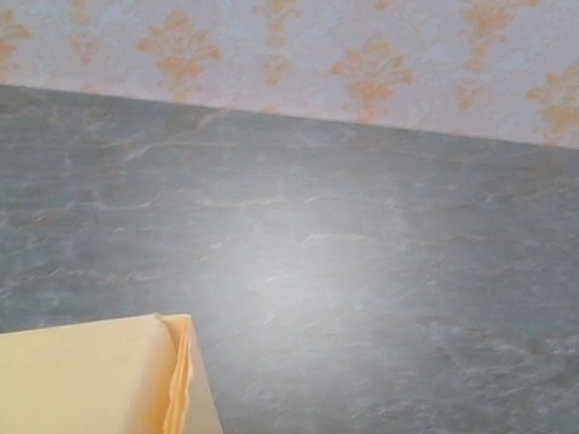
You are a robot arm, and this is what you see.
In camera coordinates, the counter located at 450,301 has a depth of 28.1 cm.
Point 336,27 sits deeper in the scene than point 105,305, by 14.9 cm.
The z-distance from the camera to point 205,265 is 29.2 cm.
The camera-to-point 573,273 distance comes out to 30.6 cm.
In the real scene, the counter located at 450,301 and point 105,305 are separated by 16.4 cm, point to point.
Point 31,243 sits 29.8 cm from the camera.
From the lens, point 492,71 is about 41.6 cm away.
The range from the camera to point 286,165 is 38.2 cm.
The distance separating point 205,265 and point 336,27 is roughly 21.1 cm.
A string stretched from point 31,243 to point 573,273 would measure 28.6 cm.
